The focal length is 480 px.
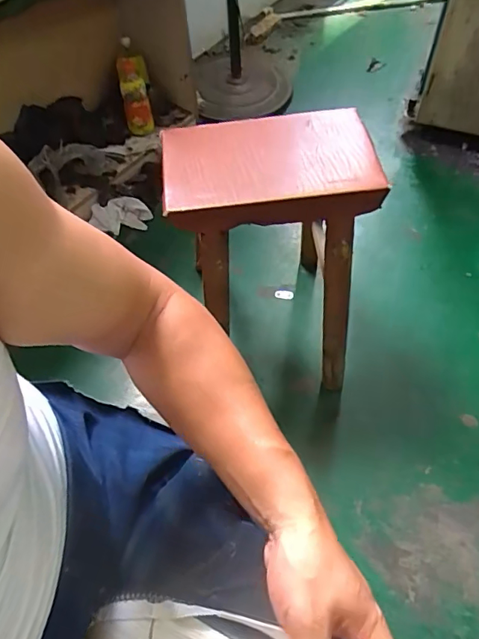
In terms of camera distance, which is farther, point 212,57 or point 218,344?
point 212,57

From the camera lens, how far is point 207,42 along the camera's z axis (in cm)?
227.3

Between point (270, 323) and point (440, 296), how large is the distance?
18.41 inches

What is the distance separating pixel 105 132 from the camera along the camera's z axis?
5.372 feet

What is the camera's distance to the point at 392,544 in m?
0.96

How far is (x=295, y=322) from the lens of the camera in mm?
1243

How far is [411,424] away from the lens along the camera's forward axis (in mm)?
1098

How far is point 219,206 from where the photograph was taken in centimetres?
78.1

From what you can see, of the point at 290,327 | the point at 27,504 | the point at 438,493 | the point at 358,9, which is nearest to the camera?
the point at 27,504

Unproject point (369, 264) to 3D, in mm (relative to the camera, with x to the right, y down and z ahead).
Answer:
(372, -159, 1387)

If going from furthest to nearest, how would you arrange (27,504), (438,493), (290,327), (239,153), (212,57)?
(212,57) → (290,327) → (438,493) → (239,153) → (27,504)

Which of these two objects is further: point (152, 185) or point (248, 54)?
point (248, 54)

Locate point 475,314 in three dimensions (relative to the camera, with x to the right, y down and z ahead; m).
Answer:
(0.617, -0.014, 1.270)

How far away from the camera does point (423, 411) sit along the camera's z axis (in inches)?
44.11

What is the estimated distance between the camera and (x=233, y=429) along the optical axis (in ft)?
1.18

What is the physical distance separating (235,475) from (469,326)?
1074 millimetres

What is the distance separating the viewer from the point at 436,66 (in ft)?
5.13

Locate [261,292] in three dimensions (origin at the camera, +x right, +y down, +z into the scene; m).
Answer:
(0.060, -0.074, 1.317)

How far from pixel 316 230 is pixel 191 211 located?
0.44 meters

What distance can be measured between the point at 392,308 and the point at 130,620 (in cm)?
108.1

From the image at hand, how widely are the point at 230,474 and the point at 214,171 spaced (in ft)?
2.03

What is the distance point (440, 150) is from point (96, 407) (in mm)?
1507

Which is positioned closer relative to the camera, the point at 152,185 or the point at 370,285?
the point at 370,285
